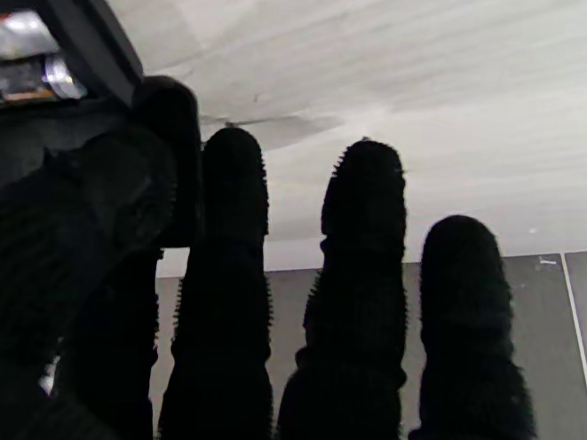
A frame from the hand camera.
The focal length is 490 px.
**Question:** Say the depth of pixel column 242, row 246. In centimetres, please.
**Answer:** 11.5 cm.

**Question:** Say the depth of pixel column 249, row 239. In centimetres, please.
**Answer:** 11.5 cm.

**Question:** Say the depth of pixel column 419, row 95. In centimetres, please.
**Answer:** 11.7 cm.

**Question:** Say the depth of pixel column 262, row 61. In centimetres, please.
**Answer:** 9.6 cm.

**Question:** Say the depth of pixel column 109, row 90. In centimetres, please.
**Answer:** 8.5 cm.

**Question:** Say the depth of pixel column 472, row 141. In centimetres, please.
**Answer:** 14.8 cm.

